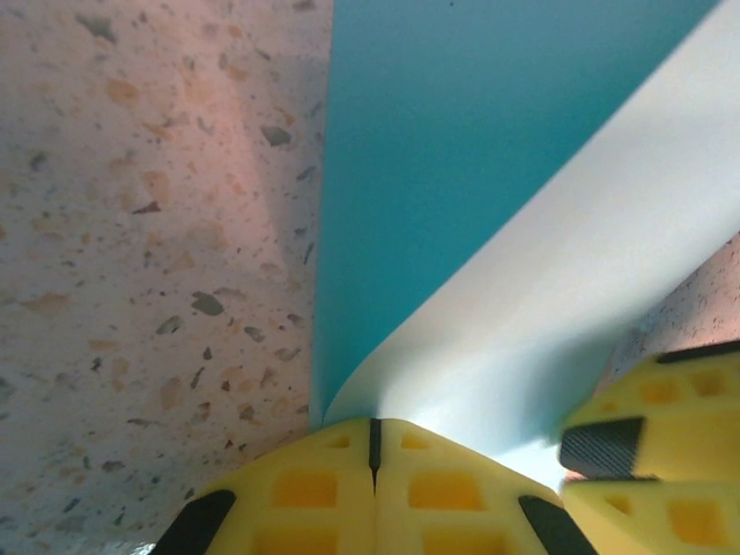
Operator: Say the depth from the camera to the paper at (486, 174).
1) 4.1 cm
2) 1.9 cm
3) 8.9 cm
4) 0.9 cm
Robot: 3) 8.9 cm
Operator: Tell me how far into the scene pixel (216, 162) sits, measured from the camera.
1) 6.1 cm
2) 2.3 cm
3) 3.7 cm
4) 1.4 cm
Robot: 1) 6.1 cm
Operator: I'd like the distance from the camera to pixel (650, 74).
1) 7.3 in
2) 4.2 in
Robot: 2) 4.2 in
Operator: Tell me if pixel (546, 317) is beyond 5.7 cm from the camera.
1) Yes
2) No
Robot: 1) Yes
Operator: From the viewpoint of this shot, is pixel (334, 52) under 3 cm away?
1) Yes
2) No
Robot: 2) No
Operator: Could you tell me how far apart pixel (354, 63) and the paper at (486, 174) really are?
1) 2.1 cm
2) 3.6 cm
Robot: 2) 3.6 cm
